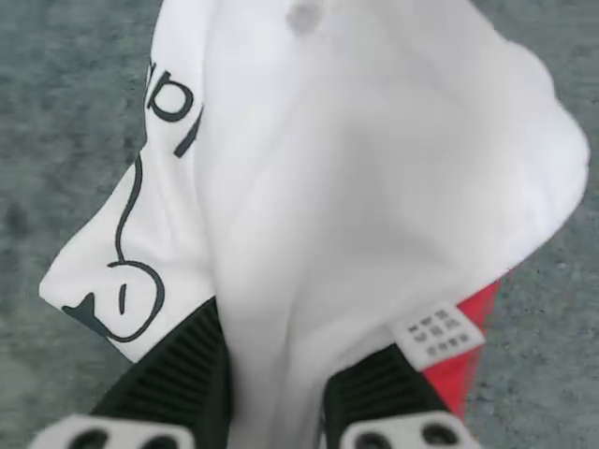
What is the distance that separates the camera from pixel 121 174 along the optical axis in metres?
0.253

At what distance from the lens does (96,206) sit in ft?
0.812

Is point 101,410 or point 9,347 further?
point 9,347

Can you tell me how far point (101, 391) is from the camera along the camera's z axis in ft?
0.779

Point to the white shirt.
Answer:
(356, 187)

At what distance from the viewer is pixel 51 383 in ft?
0.757

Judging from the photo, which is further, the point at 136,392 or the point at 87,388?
the point at 87,388

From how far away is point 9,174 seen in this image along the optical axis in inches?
9.35

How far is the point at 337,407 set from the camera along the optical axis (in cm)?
8.5

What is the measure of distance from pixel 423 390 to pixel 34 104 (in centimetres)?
26.3

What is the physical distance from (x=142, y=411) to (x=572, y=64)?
39.8 cm

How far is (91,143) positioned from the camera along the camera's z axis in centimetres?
25.0

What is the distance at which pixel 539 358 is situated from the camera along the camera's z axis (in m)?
0.309

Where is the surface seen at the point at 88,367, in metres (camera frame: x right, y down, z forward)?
(-0.123, 0.080, 0.237)

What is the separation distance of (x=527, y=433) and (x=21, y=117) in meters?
0.390

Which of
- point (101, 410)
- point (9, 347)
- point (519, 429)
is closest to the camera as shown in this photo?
point (101, 410)

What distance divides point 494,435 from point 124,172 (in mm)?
302

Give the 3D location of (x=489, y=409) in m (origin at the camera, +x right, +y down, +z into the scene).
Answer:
(0.127, 0.129, 0.296)
